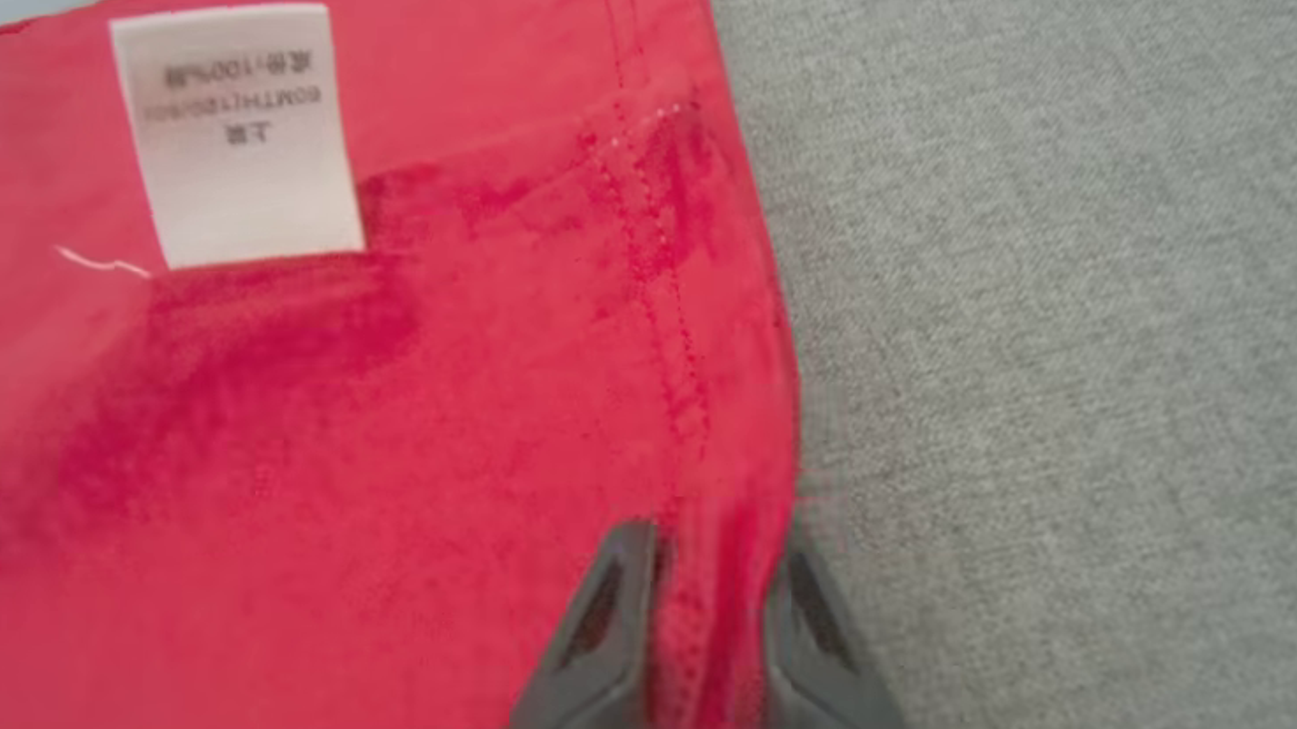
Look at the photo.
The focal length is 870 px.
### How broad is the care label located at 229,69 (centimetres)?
3 cm

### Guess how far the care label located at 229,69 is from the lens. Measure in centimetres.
11 cm

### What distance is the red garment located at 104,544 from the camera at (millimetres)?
116 mm

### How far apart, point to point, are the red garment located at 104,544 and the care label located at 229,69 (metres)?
0.07 m

